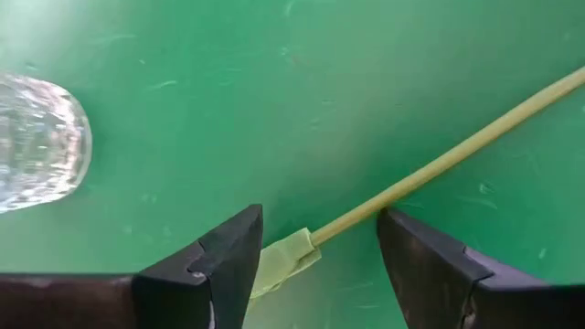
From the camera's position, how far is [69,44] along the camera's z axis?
143mm

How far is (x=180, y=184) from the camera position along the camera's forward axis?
13.2 cm

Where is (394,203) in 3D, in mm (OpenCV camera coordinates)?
(37, 13, 109)

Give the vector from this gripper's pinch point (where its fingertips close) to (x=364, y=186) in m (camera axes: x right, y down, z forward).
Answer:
(0.016, -0.012, 0.003)

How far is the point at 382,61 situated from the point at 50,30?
160 millimetres

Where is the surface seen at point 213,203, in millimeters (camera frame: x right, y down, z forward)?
(-36, 16, 129)

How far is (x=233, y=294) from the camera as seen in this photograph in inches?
2.79

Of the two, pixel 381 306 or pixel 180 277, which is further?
pixel 381 306

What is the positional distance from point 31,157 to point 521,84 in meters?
0.180

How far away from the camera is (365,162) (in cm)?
11.2

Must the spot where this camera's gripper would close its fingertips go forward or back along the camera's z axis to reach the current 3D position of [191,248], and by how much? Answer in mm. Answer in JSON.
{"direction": "back", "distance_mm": 39}

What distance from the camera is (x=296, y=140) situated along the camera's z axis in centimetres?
11.8

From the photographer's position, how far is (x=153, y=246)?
0.136 metres

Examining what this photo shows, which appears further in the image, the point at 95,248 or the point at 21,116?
the point at 95,248

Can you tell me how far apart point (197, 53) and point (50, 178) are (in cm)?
8.0

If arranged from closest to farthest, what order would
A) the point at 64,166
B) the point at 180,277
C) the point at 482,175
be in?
the point at 180,277, the point at 482,175, the point at 64,166

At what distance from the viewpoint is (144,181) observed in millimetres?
136

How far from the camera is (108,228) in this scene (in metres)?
0.142

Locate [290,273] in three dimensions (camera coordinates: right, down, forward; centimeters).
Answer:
(-0.2, 4.2, 11.7)

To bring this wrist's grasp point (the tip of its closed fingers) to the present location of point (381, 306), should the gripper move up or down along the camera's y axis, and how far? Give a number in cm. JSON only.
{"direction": "down", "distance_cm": 3.4}

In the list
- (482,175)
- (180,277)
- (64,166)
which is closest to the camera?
(180,277)

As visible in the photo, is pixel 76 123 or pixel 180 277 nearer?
pixel 180 277

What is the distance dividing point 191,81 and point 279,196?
0.205 ft

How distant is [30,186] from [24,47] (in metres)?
0.084

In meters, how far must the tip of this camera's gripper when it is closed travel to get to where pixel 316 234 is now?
0.009

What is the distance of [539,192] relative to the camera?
9.7cm

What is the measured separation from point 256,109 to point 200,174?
38 millimetres
